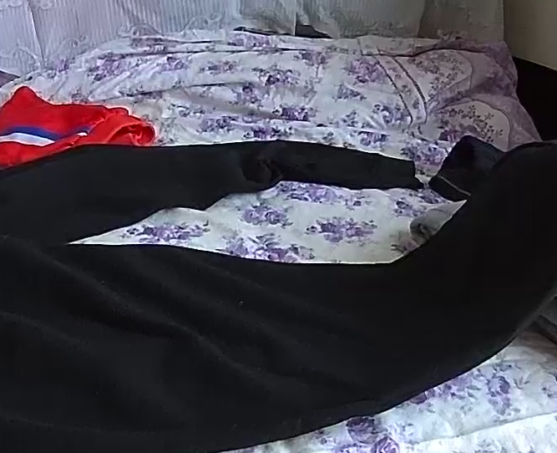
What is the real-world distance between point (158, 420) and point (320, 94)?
0.62 m

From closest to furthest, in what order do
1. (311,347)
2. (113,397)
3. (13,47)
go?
(113,397) < (311,347) < (13,47)

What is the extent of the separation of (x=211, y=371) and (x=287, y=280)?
0.12m

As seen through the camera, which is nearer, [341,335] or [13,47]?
[341,335]

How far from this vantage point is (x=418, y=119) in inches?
30.87

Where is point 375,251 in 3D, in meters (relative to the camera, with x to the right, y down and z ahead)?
(0.083, 0.020, 0.435)

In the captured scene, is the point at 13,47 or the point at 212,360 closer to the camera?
the point at 212,360

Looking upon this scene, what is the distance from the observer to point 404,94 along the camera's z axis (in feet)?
2.58

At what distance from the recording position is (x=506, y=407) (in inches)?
10.77

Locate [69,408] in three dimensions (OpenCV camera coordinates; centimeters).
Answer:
(-10.1, 8.8, 22.6)

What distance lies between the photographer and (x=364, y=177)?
0.58m

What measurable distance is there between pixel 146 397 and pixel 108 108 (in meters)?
0.50

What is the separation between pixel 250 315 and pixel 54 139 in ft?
1.39

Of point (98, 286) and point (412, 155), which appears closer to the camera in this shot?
point (98, 286)

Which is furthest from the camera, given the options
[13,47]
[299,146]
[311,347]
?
[13,47]

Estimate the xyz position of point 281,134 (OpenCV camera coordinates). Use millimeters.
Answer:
(6, -125, 702)

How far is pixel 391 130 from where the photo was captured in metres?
0.76

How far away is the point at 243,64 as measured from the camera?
773 millimetres

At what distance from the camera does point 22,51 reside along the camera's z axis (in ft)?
2.60

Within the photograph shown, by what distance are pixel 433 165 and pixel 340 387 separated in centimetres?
49.4

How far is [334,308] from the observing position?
1.122 ft

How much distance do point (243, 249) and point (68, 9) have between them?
617 millimetres

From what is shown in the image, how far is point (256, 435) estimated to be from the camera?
22.9cm
